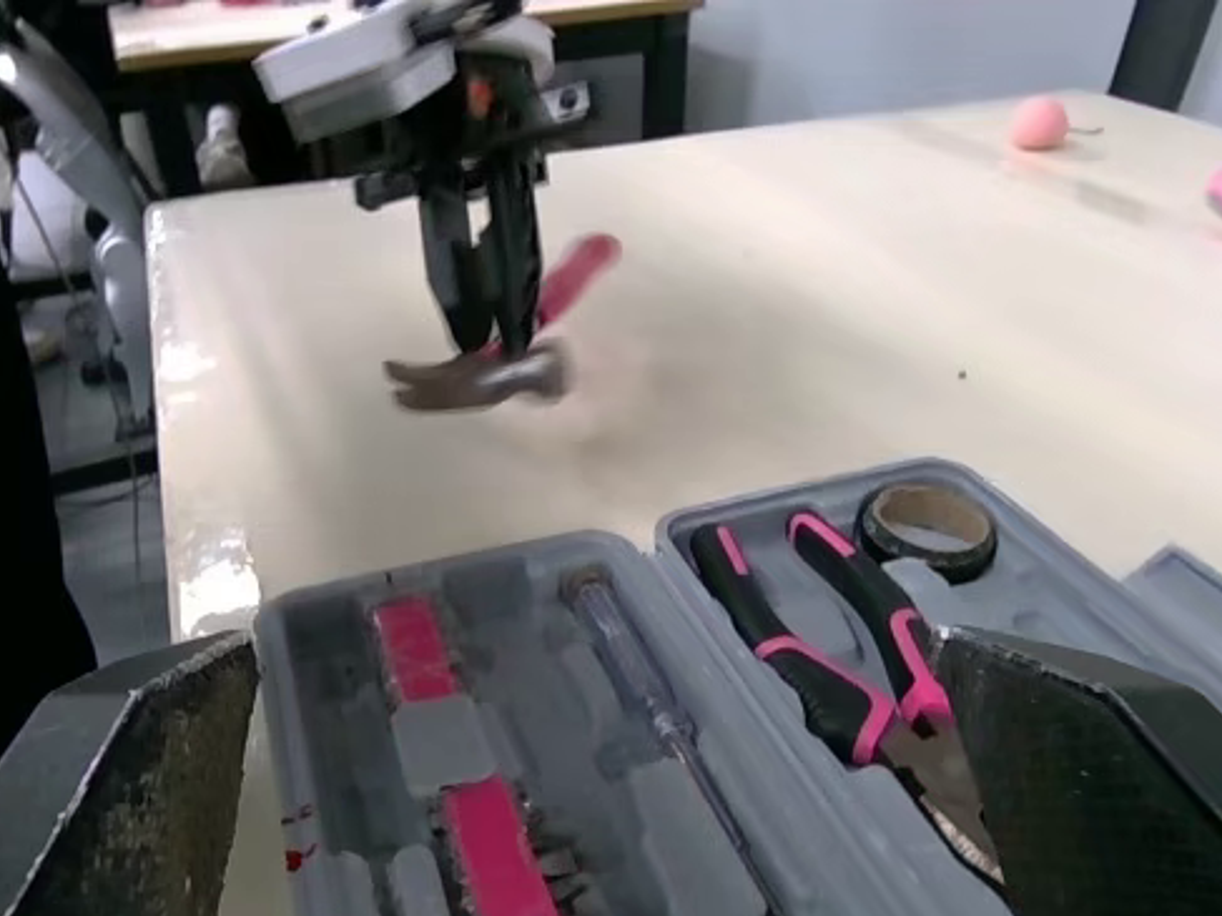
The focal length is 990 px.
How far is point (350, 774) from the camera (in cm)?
25.6
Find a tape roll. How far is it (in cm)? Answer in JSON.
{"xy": [912, 520], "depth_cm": 31.9}
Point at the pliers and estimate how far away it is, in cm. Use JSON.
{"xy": [907, 734], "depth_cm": 24.6}
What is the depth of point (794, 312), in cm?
48.2
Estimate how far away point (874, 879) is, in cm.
21.5
